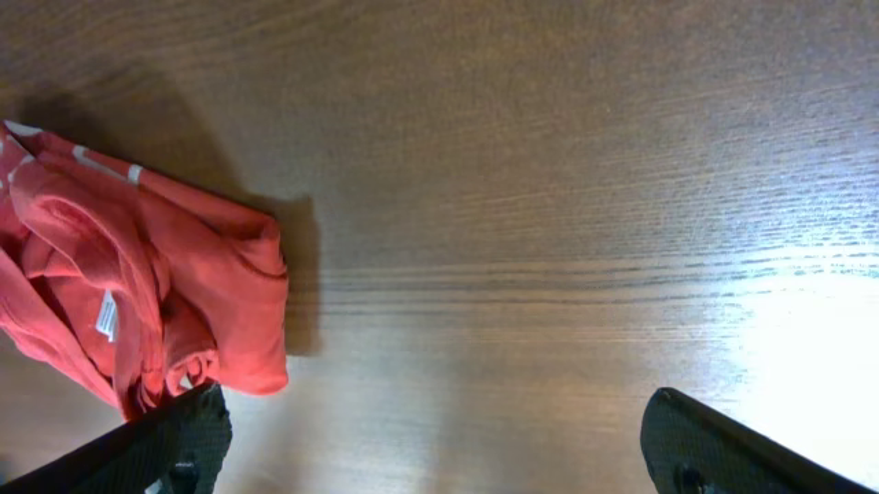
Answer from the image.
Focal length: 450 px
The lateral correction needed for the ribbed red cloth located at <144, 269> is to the left.
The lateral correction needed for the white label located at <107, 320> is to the left.
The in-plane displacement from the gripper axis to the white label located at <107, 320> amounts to 220 millimetres left and 97 millimetres down.
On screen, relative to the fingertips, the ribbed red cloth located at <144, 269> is higher.
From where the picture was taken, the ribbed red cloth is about 263 millimetres away.
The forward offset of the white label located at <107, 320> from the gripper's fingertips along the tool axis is 174 millimetres.
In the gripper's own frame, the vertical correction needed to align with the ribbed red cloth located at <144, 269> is 51 millimetres down.
